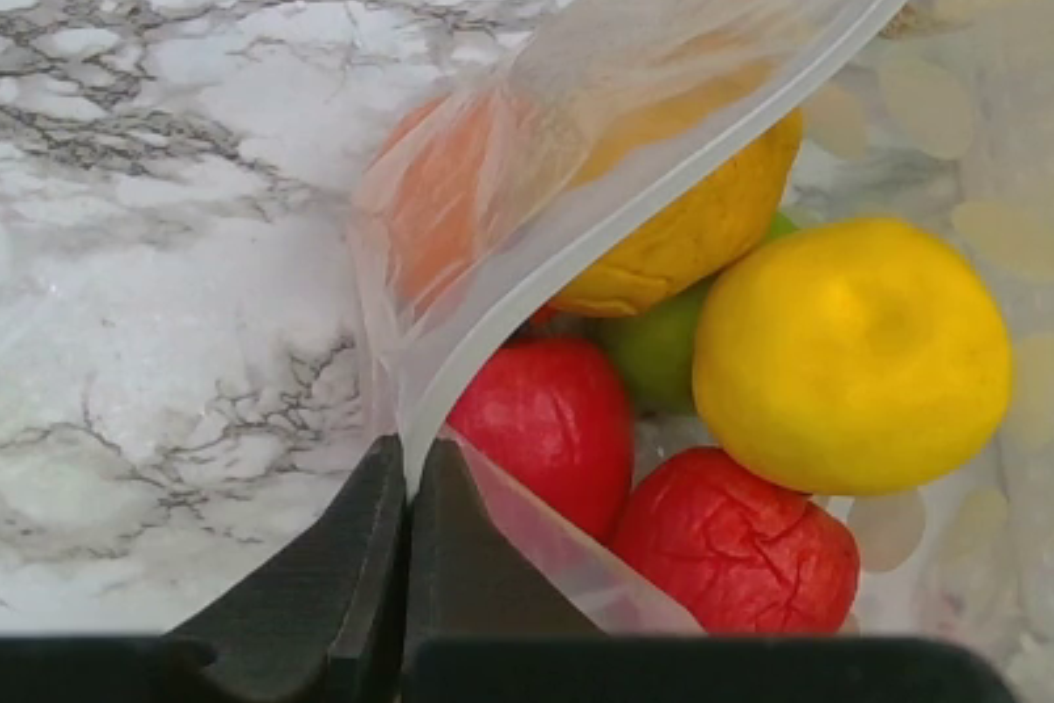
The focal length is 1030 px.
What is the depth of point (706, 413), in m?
0.27
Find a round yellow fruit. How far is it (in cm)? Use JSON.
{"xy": [856, 363], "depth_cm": 24.2}
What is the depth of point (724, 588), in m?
0.26
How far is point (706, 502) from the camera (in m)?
0.27
